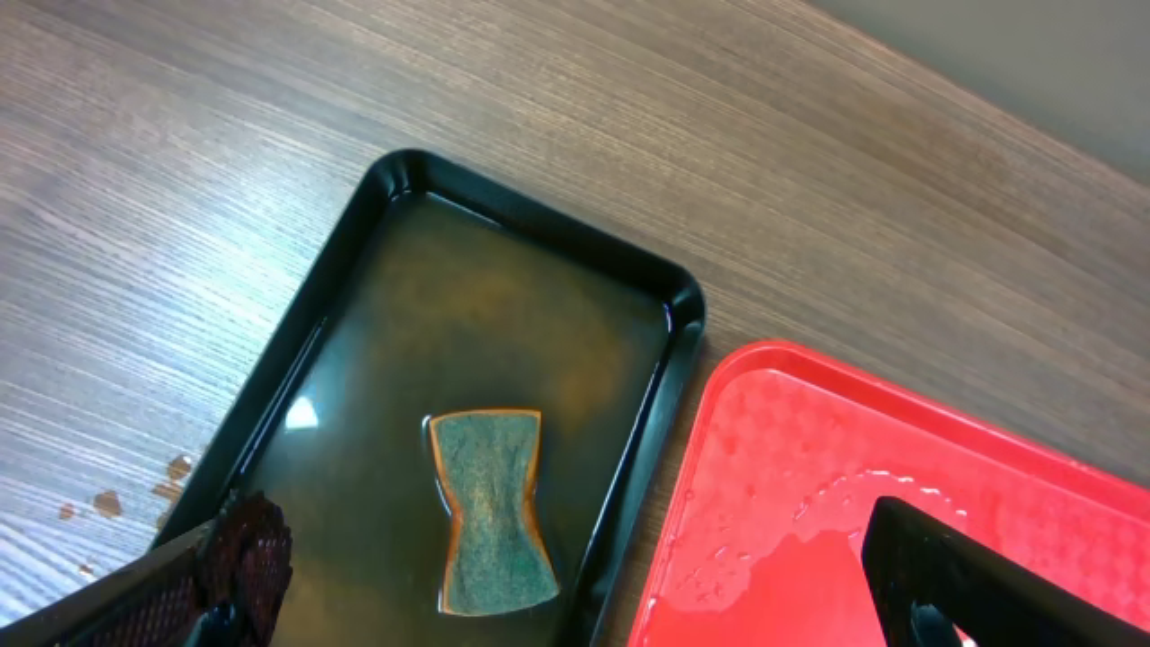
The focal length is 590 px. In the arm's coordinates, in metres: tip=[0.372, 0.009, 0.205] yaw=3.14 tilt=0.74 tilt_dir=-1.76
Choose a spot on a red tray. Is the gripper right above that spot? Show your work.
Red tray: pixel (816, 439)
Spot straight below the gripper: (504, 500)
Gap right in the image ≈ 0.183 m
Gap up in the image ≈ 0.033 m
Image right, in the arm's axes = (cos(yaw), sin(yaw)) = (cos(3.14), sin(3.14)) = (-1.000, 0.002)
Image up, in the arm's axes = (-sin(yaw), cos(yaw)) = (-0.002, -1.000)
Move = gap right × image right + gap up × image up = 0.183 × (-1.000, 0.002) + 0.033 × (-0.002, -1.000) = (-0.183, -0.033) m
Target = tip + move = (0.372, 0.009) + (-0.183, -0.033) = (0.189, -0.024) m
Length of the move = √((-0.183)² + (-0.033)²) = 0.186 m
Lined up (within 0.02 m)? 0.186 ≥ 0.02, so no
